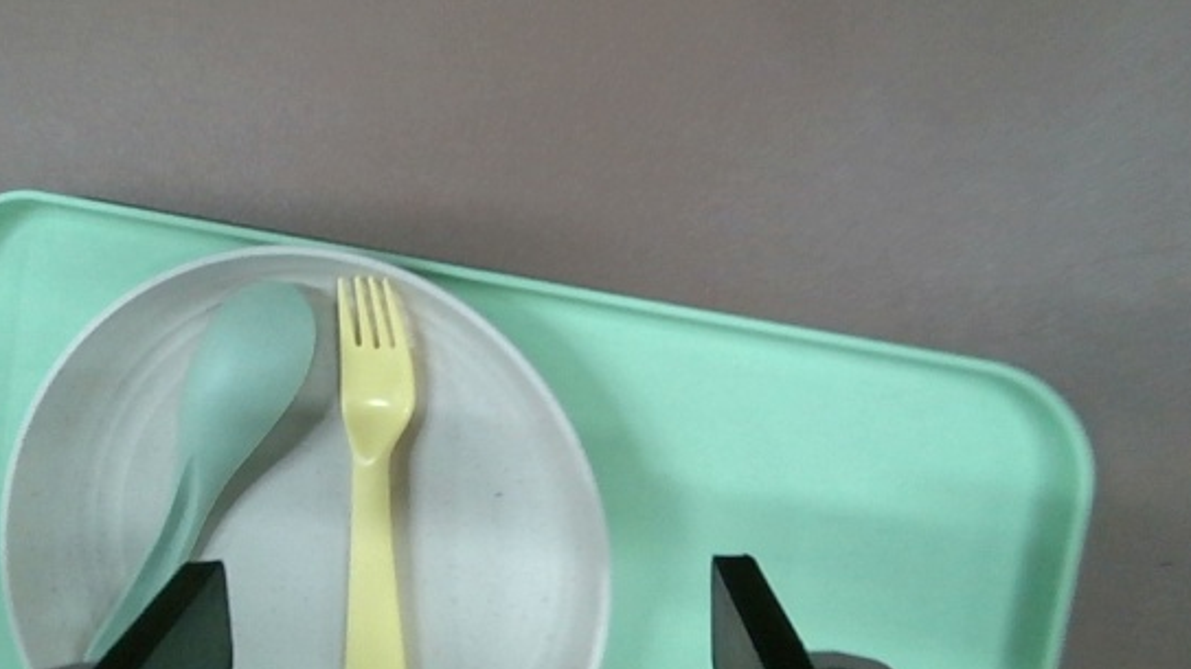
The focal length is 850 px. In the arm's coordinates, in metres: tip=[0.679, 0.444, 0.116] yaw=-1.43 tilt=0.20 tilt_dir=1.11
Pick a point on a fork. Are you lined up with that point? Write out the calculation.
Fork: pixel (378, 367)
Spot straight below the gripper: (546, 452)
Error right in the image ≈ -0.054 m
Error up in the image ≈ 0.028 m
Image right, in the arm's axes = (cos(yaw), sin(yaw)) = (cos(-1.43), sin(-1.43)) = (0.140, -0.990)
Image up, in the arm's axes = (-sin(yaw), cos(yaw)) = (0.990, 0.140)
Move = error right · image right + error up · image up = -0.054 · (0.140, -0.990) + 0.028 · (0.990, 0.140) = (0.020, 0.057) m
New position = tip + move = (0.679, 0.444) + (0.020, 0.057) = (0.699, 0.501) m
Length of the move = √(0.020² + 0.057²) = 0.060 m
Lined up (within 0.02 m)? 0.060 ≥ 0.02, so no
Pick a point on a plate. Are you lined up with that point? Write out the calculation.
Plate: pixel (501, 536)
Spot straight below the gripper: (546, 452)
Error right in the image ≈ -0.016 m
Error up in the image ≈ -0.028 m
Image right, in the arm's axes = (cos(yaw), sin(yaw)) = (cos(-1.43), sin(-1.43)) = (0.140, -0.990)
Image up, in the arm's axes = (-sin(yaw), cos(yaw)) = (0.990, 0.140)
Move = error right · image right + error up · image up = -0.016 · (0.140, -0.990) + (-0.028) · (0.990, 0.140) = (-0.030, 0.012) m
New position = tip + move = (0.679, 0.444) + (-0.030, 0.012) = (0.649, 0.456) m
Length of the move = √((-0.030)² + 0.012²) = 0.032 m
Lined up (within 0.02 m)? 0.032 ≥ 0.02, so no
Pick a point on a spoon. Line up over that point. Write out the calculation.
Spoon: pixel (251, 360)
Spot straight below the gripper: (546, 452)
Error right in the image ≈ -0.087 m
Error up in the image ≈ 0.032 m
Image right, in the arm's axes = (cos(yaw), sin(yaw)) = (cos(-1.43), sin(-1.43)) = (0.140, -0.990)
Image up, in the arm's axes = (-sin(yaw), cos(yaw)) = (0.990, 0.140)
Move = error right · image right + error up · image up = -0.087 · (0.140, -0.990) + 0.032 · (0.990, 0.140) = (0.019, 0.091) m
New position = tip + move = (0.679, 0.444) + (0.019, 0.091) = (0.698, 0.535) m
Length of the move = √(0.019² + 0.091²) = 0.093 m
Lined up before the move (within 0.02 m)? 0.093 ≥ 0.02, so no
